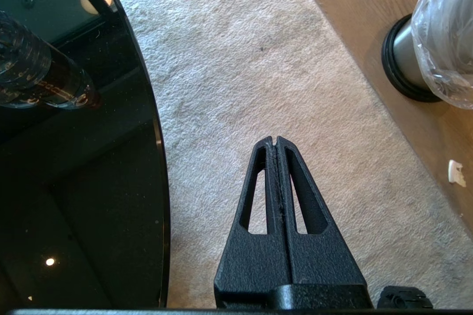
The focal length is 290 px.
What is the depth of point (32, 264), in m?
0.235
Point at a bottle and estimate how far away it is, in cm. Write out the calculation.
Pixel: (15, 60)
Opposite edges: (7, 90), (42, 40)
Apparent span = sqrt((42 - 7)^2 + (90 - 40)^2) = 61 px
True span: about 5.3 cm
Depth = focal length * true span / apparent span = 290 * 5.3 / 61 = 25.2 cm
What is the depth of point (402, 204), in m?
0.678
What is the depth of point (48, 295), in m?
0.232
